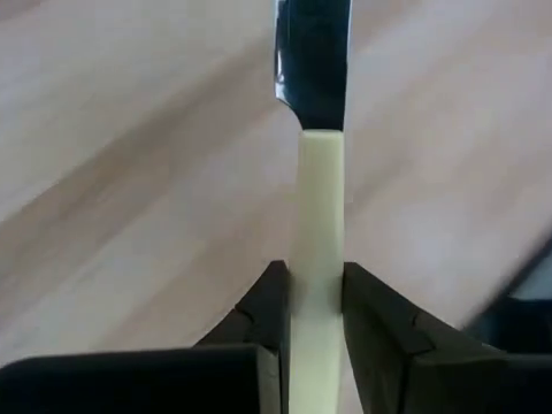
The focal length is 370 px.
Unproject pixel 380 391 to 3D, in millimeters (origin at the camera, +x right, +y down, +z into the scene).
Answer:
(20, 36, 72)

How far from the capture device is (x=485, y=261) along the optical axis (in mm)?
191

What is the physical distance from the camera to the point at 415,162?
15.5 centimetres

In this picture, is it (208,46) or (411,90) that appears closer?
(208,46)

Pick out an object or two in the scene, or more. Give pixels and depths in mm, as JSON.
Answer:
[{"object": "slim silver-bladed knife", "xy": [315, 230], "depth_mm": 88}]

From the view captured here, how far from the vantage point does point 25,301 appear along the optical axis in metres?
0.107

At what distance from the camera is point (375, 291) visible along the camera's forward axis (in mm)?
83

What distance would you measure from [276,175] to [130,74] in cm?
5.5

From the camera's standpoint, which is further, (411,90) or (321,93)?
(411,90)

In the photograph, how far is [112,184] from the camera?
0.110 m

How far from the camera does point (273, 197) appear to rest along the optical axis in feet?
0.432

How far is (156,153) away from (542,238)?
8.36 inches

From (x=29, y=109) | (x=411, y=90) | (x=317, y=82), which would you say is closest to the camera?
(x=317, y=82)

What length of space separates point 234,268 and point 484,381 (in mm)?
100

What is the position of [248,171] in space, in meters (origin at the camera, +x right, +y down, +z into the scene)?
(-0.009, -0.012, 0.126)

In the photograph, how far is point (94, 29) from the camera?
0.099m

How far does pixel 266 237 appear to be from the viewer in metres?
0.134

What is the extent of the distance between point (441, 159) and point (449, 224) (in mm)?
33
